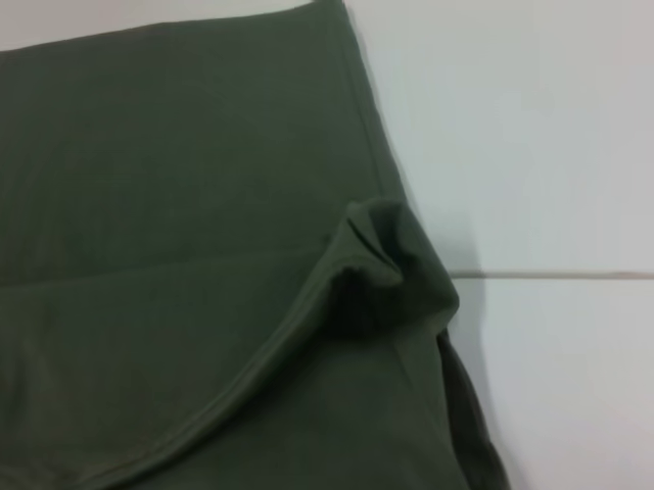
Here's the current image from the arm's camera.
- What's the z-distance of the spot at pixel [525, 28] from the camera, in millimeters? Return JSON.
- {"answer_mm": 437}
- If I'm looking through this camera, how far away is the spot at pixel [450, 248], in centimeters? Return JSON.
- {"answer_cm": 30.7}
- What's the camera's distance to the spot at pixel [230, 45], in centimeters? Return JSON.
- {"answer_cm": 44.1}
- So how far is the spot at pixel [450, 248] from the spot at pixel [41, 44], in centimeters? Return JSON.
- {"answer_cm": 34.5}
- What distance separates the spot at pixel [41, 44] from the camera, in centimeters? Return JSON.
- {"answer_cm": 45.9}
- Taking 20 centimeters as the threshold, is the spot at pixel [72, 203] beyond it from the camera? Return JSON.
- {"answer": true}
